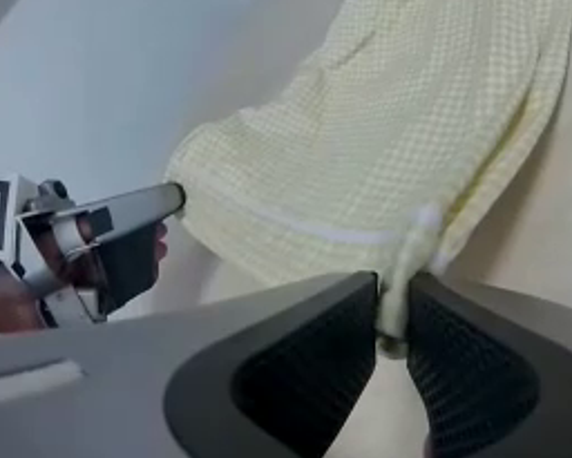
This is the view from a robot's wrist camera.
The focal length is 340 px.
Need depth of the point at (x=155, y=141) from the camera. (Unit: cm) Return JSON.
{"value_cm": 117.0}
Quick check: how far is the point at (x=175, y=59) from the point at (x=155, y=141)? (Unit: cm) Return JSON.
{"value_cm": 31.1}
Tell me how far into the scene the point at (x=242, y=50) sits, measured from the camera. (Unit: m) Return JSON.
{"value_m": 0.608}
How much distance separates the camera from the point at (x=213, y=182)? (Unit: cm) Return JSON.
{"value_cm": 27.3}
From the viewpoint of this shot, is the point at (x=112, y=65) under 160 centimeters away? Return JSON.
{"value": true}
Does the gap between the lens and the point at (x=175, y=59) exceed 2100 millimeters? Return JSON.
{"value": false}
